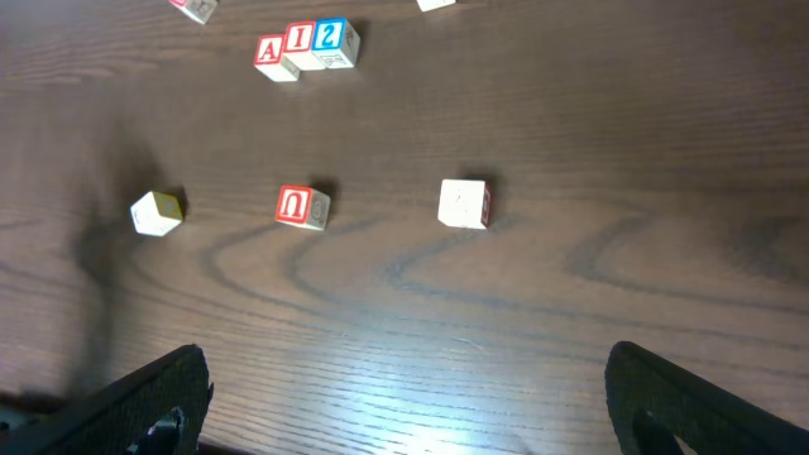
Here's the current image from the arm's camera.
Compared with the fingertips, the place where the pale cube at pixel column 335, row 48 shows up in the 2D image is higher.
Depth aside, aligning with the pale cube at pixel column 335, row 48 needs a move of 5.7 centimeters left and 6.4 centimeters up.
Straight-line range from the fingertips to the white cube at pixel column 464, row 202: 19.8 centimeters.
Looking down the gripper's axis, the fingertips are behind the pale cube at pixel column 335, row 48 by 30.2 centimeters.
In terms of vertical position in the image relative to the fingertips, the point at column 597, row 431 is further down.
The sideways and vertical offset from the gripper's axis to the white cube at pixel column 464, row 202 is 4.2 centimeters right and 3.1 centimeters down.
